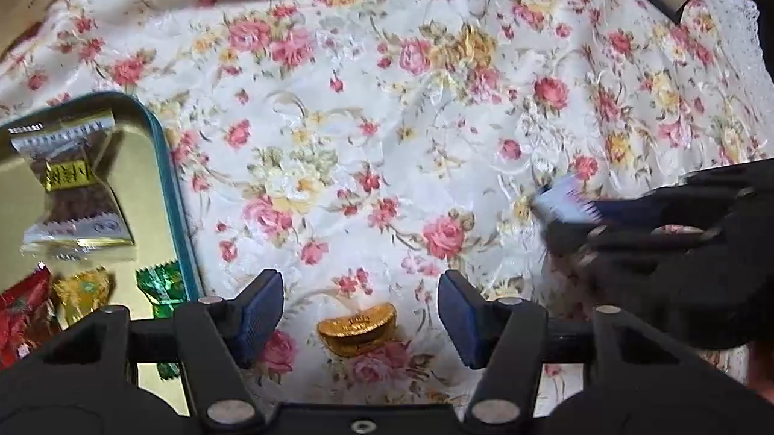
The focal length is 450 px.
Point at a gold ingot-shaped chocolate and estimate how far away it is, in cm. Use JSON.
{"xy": [358, 328], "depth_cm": 19.9}
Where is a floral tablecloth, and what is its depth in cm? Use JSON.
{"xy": [392, 96], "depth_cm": 26.1}
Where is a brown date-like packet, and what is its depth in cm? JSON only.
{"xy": [72, 198], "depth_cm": 19.3}
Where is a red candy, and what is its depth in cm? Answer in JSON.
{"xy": [18, 319], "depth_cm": 16.3}
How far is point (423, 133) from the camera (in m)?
0.257
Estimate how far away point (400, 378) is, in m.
0.205
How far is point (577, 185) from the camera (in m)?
0.254
